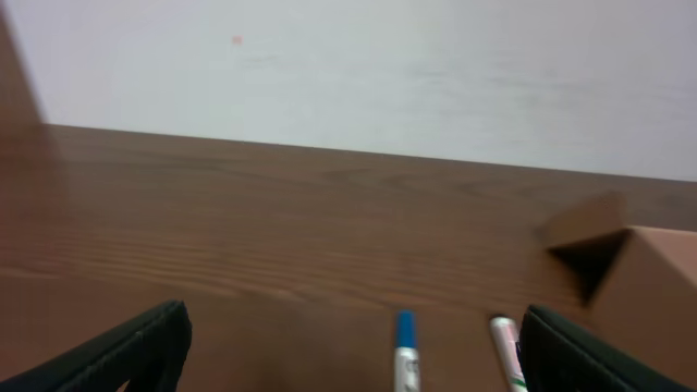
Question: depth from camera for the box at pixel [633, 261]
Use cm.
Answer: 28.3

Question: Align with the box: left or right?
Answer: right

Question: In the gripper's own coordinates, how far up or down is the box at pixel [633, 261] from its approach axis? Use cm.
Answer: down by 10.0

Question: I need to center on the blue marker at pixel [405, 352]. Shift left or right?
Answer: right

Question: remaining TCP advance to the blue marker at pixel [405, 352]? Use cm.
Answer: 11.8

